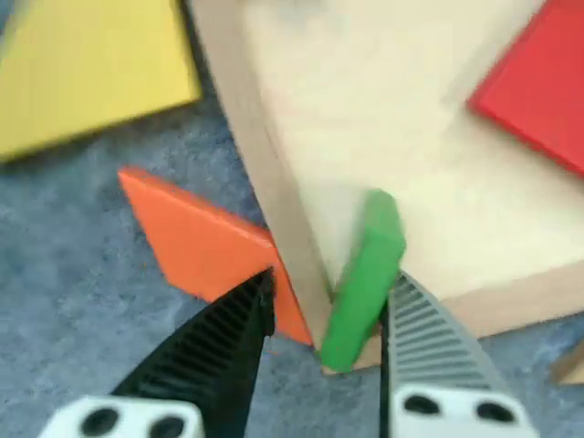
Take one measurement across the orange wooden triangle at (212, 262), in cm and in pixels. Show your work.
Actual span: about 2.7 cm
Edge pixels: (197, 295), (236, 215)
Span in pixels = sqrt((236 - 197)^2 + (295 - 215)^2) = 89 px
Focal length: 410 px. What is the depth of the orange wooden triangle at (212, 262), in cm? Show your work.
Distance from the camera = focal length * actual span / span in pixels = 410 * 2.7 / 89 = 12.4 cm
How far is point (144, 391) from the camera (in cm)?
8.1
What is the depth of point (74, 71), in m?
0.112
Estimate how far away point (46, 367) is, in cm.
14.9
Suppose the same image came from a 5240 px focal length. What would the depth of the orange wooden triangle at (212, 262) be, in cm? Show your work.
Distance from the camera = focal length * actual span / span in pixels = 5240 * 2.7 / 89 = 159.0 cm
